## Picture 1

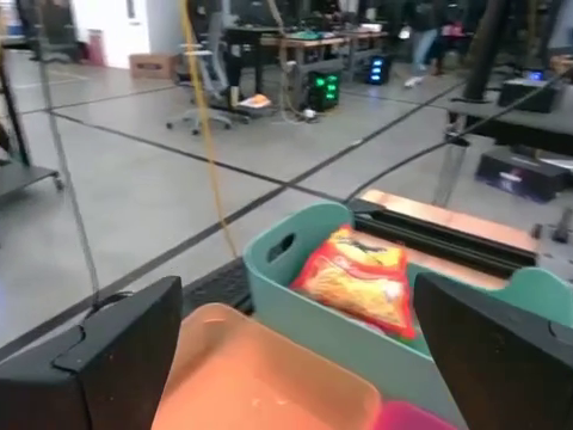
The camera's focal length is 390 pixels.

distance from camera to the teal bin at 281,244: 0.4 m
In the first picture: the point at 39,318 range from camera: 1.5 m
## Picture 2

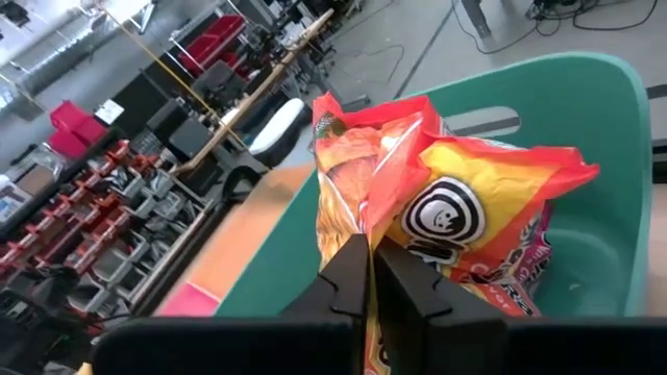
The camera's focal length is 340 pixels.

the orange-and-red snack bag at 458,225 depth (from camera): 0.1 m
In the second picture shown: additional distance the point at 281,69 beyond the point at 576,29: 0.9 m
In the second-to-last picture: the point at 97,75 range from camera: 5.9 m
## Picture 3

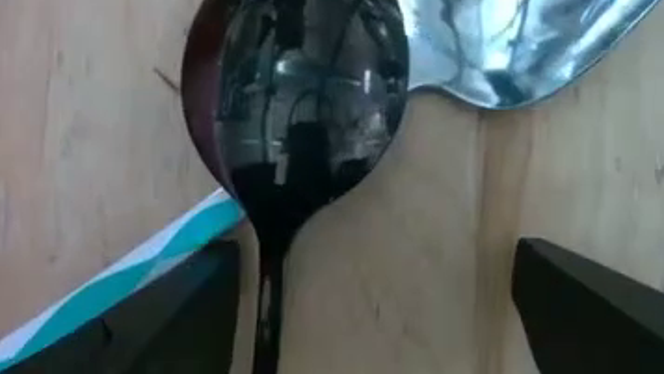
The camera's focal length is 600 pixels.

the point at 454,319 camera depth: 0.1 m
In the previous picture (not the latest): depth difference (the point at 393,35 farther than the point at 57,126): 1.8 m
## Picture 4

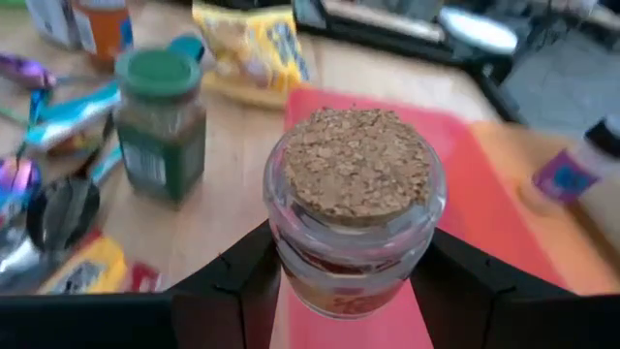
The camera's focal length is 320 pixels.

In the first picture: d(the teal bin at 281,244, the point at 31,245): 2.0 m
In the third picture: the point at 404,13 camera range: 0.1 m
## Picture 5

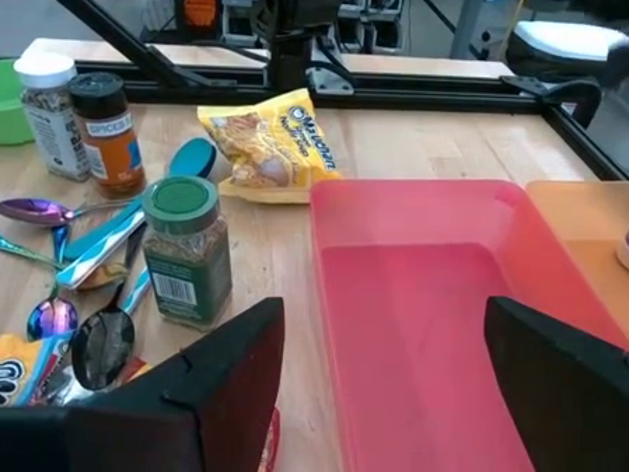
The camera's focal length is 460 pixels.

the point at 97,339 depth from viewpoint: 0.3 m
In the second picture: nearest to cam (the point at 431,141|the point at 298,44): the point at 431,141
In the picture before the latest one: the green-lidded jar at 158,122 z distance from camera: 0.2 m
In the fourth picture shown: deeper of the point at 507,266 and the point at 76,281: the point at 76,281
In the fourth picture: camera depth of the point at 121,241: 0.2 m
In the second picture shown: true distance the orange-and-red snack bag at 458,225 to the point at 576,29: 2.2 m
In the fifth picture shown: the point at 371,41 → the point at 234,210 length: 1.9 m
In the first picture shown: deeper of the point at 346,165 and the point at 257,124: the point at 257,124
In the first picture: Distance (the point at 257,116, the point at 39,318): 3.3 m
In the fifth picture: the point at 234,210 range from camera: 0.4 m
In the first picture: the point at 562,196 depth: 2.9 m
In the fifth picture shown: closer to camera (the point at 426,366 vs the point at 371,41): the point at 426,366
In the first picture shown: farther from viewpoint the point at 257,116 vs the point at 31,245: the point at 257,116
